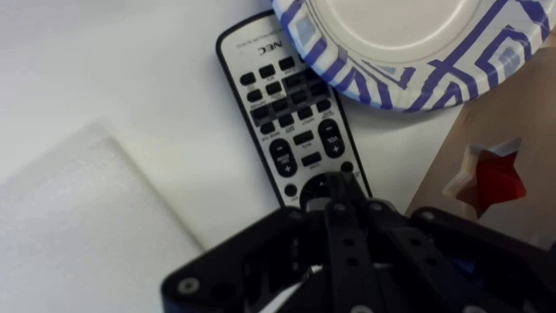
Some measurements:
Guess how far the point at (140, 219) is from the lens.
Answer:
It's about 183 millimeters away.
Estimate how far the remote control near (278, 104) lies from the point at (360, 75) in the physical scene. If it isn't there, say 'none'.
Answer:
44 millimeters or so.
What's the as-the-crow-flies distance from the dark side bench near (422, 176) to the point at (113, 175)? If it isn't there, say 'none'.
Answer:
none
depth of the blue-patterned paper plate near (391, 93)
If it isn't there, say 'none'.
Answer:
The depth is 158 millimeters.
